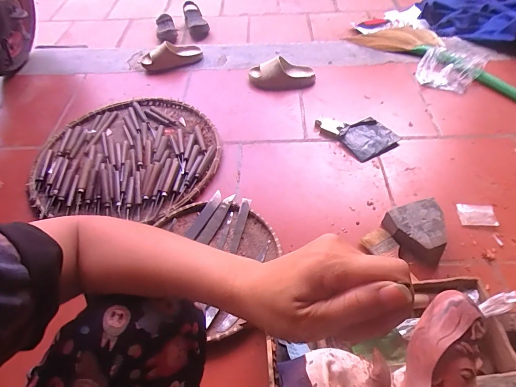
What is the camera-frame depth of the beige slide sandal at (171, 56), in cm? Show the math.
Opposite edges: (139, 62), (201, 49)
True span across the line of sight ≈ 24.3 cm
Span in pixels = sqrt((201 - 139)^2 + (62 - 49)^2) = 63 px
Focal length ≈ 330 px
Distance from the camera = focal length * true span / span in pixels = 330 * 24.3 / 63 = 127.3 cm
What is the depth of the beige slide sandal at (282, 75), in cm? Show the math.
Opposite edges: (248, 73), (315, 74)
True span across the line of sight ≈ 24.0 cm
Span in pixels = sqrt((315 - 248)^2 + (74 - 73)^2) = 67 px
Distance from the camera = focal length * true span / span in pixels = 330 * 24.0 / 67 = 118.2 cm
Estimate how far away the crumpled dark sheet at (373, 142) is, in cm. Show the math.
Opposite edges: (347, 124), (378, 155)
True span across the line of sight ≈ 13.3 cm
Span in pixels = sqrt((378 - 347)^2 + (155 - 124)^2) = 44 px
Distance from the camera = focal length * true span / span in pixels = 330 * 13.3 / 44 = 99.8 cm
